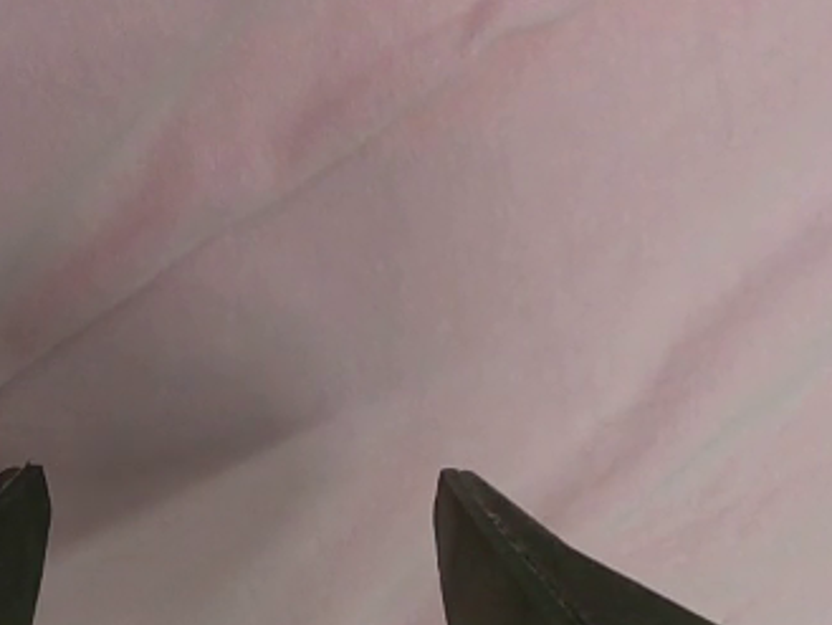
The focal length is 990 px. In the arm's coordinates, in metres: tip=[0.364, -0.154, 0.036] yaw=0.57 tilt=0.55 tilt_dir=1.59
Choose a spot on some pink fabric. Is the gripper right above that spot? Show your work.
Pink fabric: at (251, 137)
Spot straight below the gripper: (208, 433)
Error right in the picture: about 0.007 m
Error up in the picture: about 0.049 m
Picture right, in the arm's axes = (cos(yaw), sin(yaw)) = (cos(0.57), sin(0.57)) = (0.842, 0.540)
Picture up, in the arm's axes = (-sin(yaw), cos(yaw)) = (-0.540, 0.842)
Move = error right * picture right + error up * picture up = 0.007 * (0.842, 0.540) + 0.049 * (-0.540, 0.842) = (-0.021, 0.045) m
Goal = tip + move = (0.364, -0.154) + (-0.021, 0.045) = (0.343, -0.109) m
Distance to move = sqrt((-0.021)^2 + 0.045^2) = 0.050 m
Lined up (within 0.02 m)? 0.050 >= 0.02, so no
